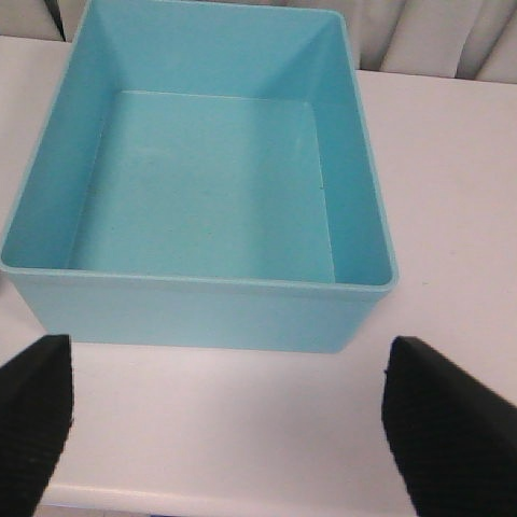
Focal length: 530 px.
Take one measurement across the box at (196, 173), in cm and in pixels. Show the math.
Physical size ≈ 23.6 cm
Edges: (29, 166), (375, 182)
Size in pixels = √((375 − 29)² + (182 − 166)²) = 346 px
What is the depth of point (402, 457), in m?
0.108
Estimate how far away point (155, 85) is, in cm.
55.7
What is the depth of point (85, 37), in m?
0.463
